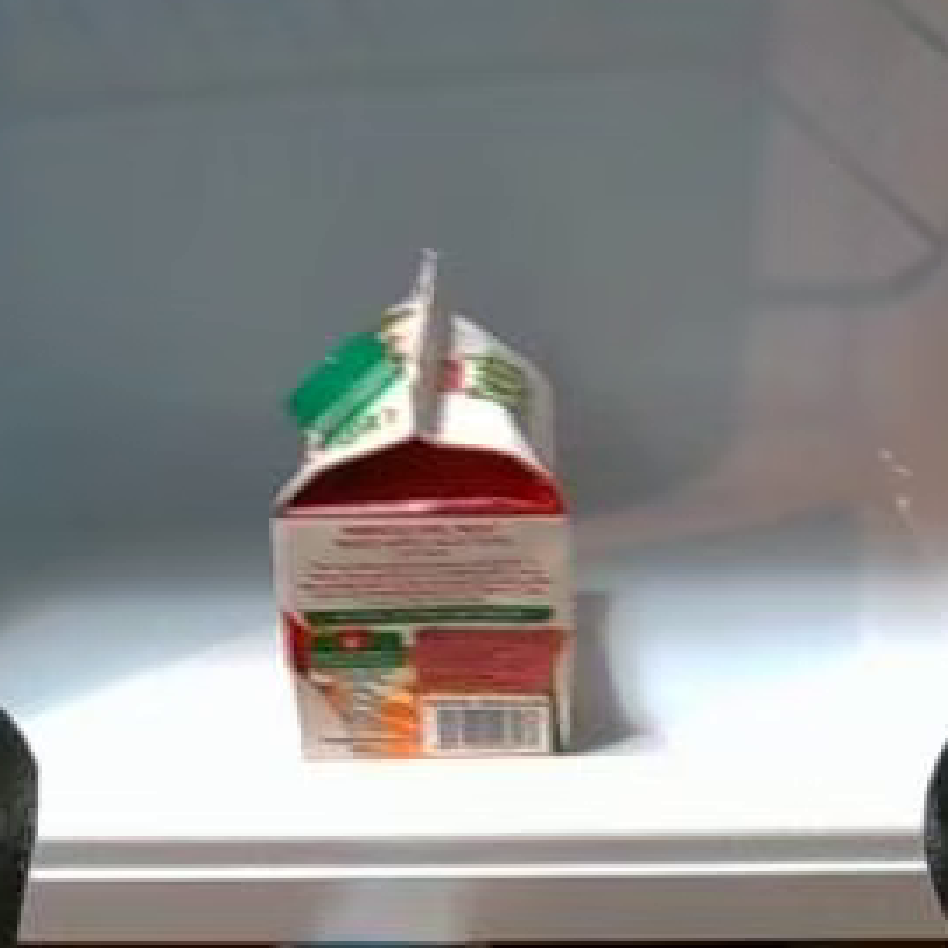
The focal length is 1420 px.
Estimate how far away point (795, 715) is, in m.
0.361
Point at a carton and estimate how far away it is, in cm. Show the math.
Position in the image: (425, 582)
Opposite edges: (415, 288), (428, 754)
Apparent size = √((428 − 415)² + (754 − 288)²) = 466 px
Real size ≈ 11.3 cm
Distance = focal length × real size / apparent size = 1420 × 11.3 / 466 = 34.4 cm
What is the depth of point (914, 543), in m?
0.426
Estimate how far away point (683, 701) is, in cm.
37.1
